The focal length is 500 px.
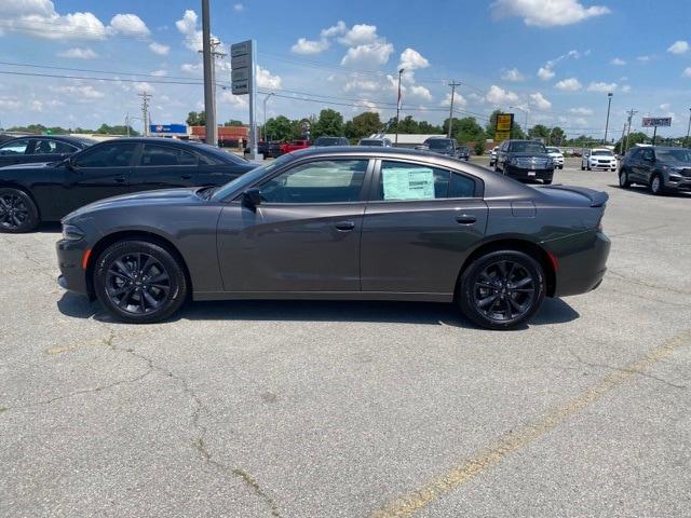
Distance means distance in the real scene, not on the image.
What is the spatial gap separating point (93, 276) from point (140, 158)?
13.4ft

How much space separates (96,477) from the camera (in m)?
2.42

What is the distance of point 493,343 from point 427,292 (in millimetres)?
697

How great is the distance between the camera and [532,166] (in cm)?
1942

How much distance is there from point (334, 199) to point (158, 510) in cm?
279

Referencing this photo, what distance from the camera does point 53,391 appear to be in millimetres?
3219

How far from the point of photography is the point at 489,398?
10.6ft

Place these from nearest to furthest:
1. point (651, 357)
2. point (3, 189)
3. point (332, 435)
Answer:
point (332, 435) < point (651, 357) < point (3, 189)

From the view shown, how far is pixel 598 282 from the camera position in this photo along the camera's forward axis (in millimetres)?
4488

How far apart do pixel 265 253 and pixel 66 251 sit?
1747 millimetres

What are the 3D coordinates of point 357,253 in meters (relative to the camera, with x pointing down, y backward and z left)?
(-0.05, -4.19, -0.11)

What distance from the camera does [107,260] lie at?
14.0 feet

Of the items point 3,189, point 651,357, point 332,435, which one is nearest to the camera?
point 332,435

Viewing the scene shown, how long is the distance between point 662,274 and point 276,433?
5.94 m

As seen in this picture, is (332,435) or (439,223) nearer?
(332,435)

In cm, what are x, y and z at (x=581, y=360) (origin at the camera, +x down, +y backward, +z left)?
(79, -384, -183)

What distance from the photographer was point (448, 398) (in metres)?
3.22

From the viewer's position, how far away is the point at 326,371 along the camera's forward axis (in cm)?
354

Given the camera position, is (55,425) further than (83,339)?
No

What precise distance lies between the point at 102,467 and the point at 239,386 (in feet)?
3.23

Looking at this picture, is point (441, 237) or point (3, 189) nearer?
point (441, 237)

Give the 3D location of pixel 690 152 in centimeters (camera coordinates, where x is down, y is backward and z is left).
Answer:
(-372, -1731, -1206)

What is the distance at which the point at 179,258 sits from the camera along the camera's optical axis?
4285 mm
